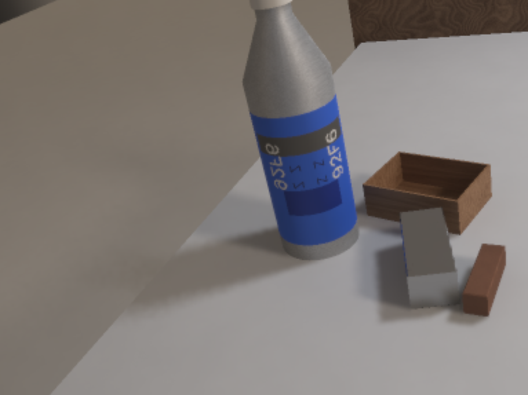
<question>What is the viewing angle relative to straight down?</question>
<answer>62°.</answer>
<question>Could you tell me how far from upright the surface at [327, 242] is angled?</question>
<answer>1°.</answer>
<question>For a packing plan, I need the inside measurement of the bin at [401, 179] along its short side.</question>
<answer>6.0 centimetres.</answer>
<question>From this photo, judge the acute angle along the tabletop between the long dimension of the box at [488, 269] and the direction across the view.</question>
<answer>61°.</answer>
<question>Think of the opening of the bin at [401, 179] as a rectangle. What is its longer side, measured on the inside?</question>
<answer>8.5 centimetres.</answer>
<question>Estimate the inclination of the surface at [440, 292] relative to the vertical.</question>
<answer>0°.</answer>
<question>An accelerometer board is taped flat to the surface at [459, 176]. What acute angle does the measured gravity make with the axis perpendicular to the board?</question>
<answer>90°.</answer>
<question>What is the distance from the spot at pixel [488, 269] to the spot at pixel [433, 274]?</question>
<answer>4.2 centimetres.</answer>
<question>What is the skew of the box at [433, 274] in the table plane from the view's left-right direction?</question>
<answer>83°.</answer>
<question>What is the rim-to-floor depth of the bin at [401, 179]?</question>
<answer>3.0 centimetres.</answer>
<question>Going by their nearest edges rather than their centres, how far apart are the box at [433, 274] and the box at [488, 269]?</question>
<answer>0.5 centimetres.</answer>
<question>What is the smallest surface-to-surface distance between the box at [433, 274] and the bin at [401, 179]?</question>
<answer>0.8 centimetres.</answer>
